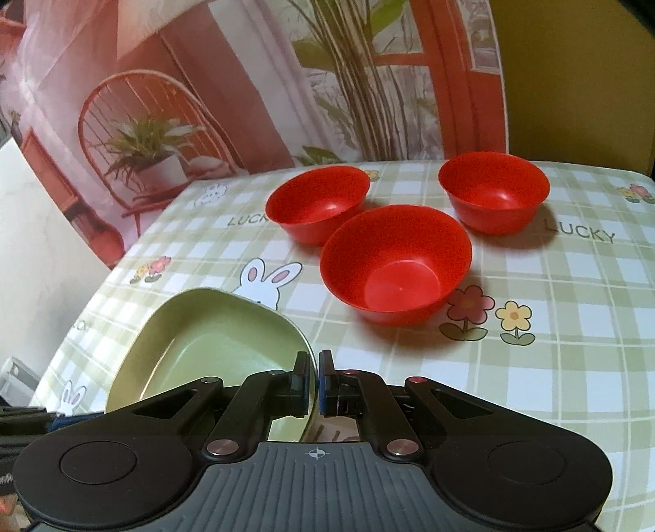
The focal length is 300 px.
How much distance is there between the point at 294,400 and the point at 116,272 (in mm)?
522

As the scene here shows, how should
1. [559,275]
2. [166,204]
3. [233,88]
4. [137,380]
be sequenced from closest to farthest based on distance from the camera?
1. [137,380]
2. [559,275]
3. [233,88]
4. [166,204]

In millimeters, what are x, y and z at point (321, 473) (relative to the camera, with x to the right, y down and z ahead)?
(1, 35, 50)

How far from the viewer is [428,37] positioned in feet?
0.952

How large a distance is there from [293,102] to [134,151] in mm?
411

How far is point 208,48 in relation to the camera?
370mm

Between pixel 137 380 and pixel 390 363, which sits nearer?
pixel 137 380

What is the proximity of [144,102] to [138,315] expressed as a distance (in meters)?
0.439

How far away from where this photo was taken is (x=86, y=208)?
736 millimetres

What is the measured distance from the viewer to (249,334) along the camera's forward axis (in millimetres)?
186

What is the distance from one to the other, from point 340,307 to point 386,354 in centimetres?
6.5

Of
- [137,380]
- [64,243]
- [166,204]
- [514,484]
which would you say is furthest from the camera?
[64,243]

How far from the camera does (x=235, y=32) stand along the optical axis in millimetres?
343

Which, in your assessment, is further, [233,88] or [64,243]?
[64,243]

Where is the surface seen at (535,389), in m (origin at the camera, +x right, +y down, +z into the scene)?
(0.151, 0.071, 0.162)

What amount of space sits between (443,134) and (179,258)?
0.442m

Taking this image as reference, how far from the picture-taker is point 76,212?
749mm

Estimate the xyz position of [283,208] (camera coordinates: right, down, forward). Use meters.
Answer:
(-0.036, -0.090, 0.348)

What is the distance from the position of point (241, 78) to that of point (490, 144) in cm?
41.7

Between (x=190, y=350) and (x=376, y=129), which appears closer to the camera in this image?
(x=190, y=350)

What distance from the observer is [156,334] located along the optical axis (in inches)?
7.46

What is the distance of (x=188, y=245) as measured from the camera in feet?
1.425

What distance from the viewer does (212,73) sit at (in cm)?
41.3
